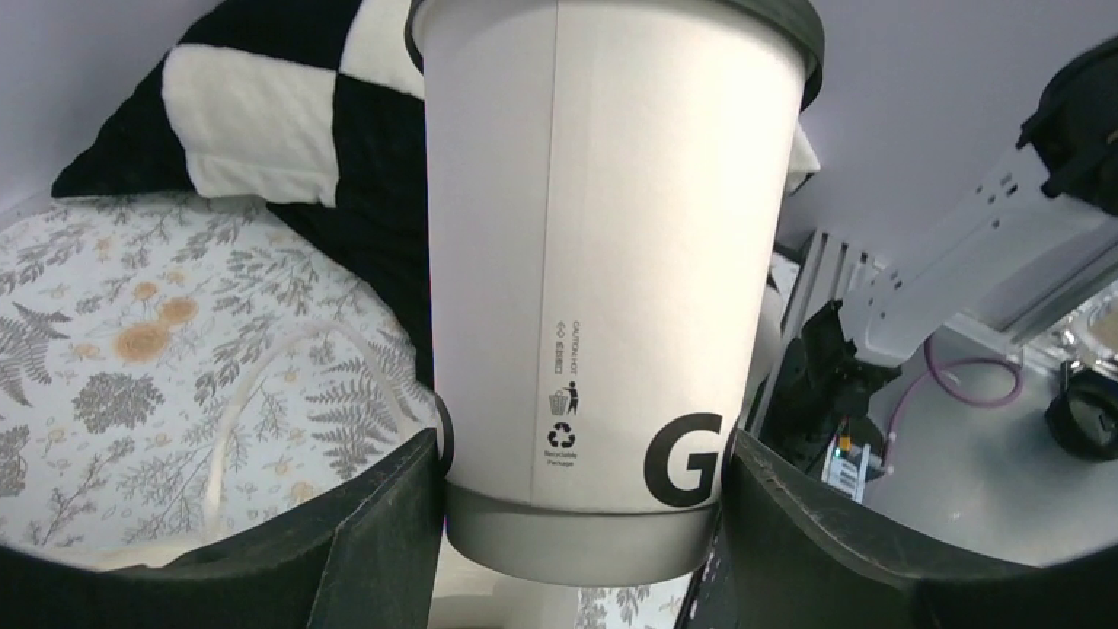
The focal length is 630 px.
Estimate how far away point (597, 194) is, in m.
0.102
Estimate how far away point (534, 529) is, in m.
0.113
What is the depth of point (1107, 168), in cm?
35.3
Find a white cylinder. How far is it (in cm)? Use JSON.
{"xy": [610, 108], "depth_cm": 10.0}
